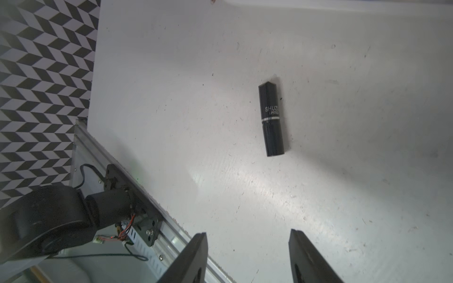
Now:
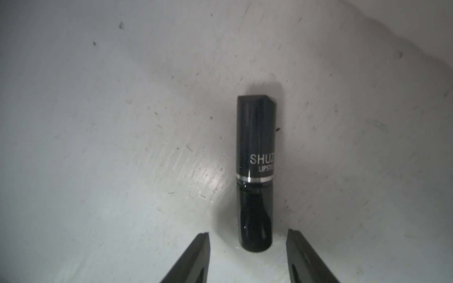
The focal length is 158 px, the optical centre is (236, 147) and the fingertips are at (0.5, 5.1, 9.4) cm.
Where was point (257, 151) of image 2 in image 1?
[267, 105]
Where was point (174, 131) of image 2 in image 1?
[234, 112]
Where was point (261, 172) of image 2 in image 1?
[270, 114]
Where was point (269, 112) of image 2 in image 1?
[271, 87]
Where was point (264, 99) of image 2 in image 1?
[267, 82]
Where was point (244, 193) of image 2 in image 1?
[265, 126]
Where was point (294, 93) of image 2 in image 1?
[286, 79]
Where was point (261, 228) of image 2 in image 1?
[275, 142]
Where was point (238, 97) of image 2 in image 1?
[258, 87]
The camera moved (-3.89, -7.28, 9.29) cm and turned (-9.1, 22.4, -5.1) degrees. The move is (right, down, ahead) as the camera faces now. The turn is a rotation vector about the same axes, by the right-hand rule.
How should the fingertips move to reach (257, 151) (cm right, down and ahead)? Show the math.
Match in image 1: (267, 105)
Lens distortion: small, but non-square pixels can throw off triangulation
Depth ≈ 8.1 cm
Right of the camera = (x - centre x) · depth / focal length = (257 - 236) · 8.1 / 158 = 1.1 cm
Down from the camera = (y - centre y) · depth / focal length = (151 - 147) · 8.1 / 158 = 0.2 cm
Offset = (right, down, depth) - fingertips = (1.1, 0.2, 8.1) - (0.5, 5.1, 9.4) = (0.6, -4.9, -1.3) cm
Between the fingers? no
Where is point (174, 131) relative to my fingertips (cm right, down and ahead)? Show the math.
Match in image 1: (234, 112)
Lens distortion: small
Without the rotation = (234, 112) rotated by (9.1, -22.4, 5.1) degrees = (172, 77)
Disparity in y = 77 - 131 = -54 px
Pixels from centre = 77 - 147 = -70 px
Depth = (focal length · move down - pixels from centre · move ahead) / disparity = (158 · (-7.28) - (-70) · 9.29) / (-54) = (-1150.24 - (-650.3)) / (-54) = -499.94 / (-54) = 9.3 cm
Right of the camera = (x - centre x) · depth / focal length = (174 - 236) · 9.3 / 158 = -3.6 cm
Down from the camera = (y - centre y) · depth / focal length = (131 - 147) · 9.3 / 158 = -0.9 cm
Offset = (right, down, depth) - fingertips = (-3.6, -0.9, 9.3) - (0.5, 5.1, 9.4) = (-4.1, -6.0, -0.1) cm
Between the fingers? no
